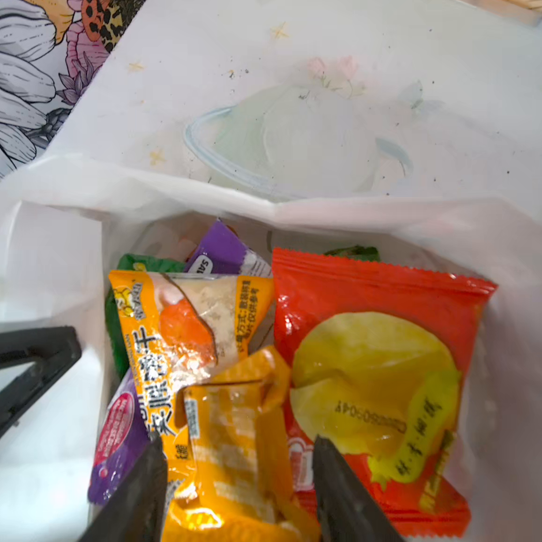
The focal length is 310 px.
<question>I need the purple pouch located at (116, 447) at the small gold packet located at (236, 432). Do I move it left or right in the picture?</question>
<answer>right</answer>
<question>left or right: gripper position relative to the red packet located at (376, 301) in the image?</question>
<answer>left</answer>
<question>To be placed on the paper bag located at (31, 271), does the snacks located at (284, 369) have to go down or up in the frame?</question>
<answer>up</answer>
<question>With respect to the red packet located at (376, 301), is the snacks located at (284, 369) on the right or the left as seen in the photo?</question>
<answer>left</answer>
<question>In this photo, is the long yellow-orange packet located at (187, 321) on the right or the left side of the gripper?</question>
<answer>left</answer>
